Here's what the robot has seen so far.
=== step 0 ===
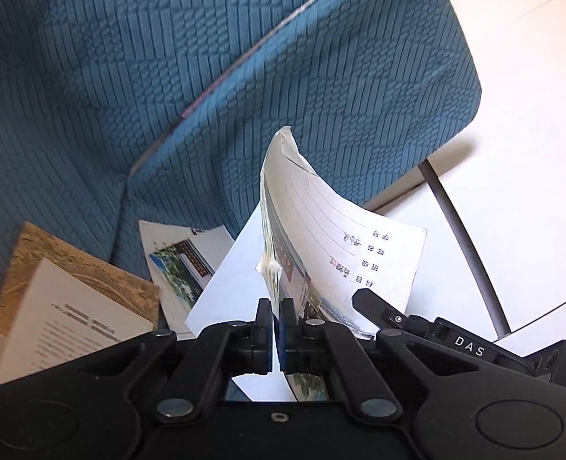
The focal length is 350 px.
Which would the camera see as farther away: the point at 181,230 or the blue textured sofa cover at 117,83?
The point at 181,230.
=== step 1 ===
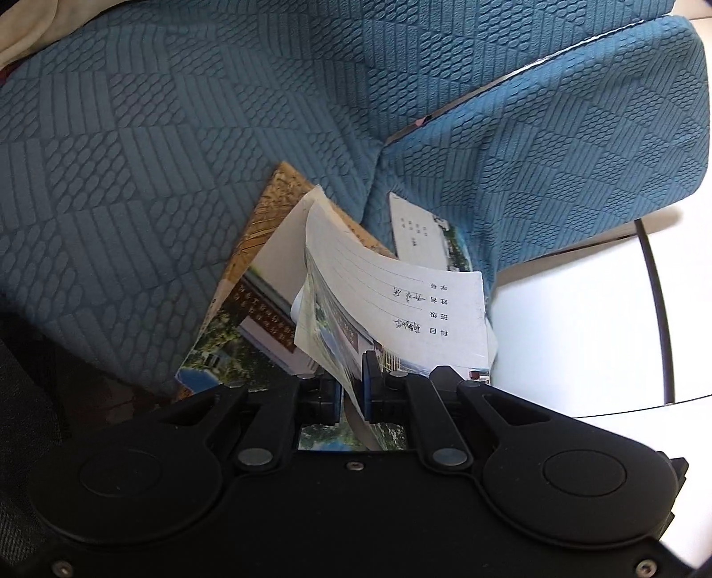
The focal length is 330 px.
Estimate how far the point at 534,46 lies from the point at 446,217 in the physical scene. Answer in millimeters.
Roughly 310 mm.
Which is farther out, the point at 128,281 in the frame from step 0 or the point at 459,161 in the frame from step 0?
The point at 459,161 in the frame from step 0.
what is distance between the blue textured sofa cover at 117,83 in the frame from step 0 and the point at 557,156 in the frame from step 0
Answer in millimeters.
Roughly 771 mm.
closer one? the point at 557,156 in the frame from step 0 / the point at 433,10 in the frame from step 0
The point at 433,10 in the frame from step 0.
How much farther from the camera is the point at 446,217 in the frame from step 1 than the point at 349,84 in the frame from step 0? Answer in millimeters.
82 mm.
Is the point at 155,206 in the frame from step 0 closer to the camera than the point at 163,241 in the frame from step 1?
No.
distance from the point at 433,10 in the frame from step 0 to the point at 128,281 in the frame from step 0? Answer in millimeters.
Roughly 534 mm.
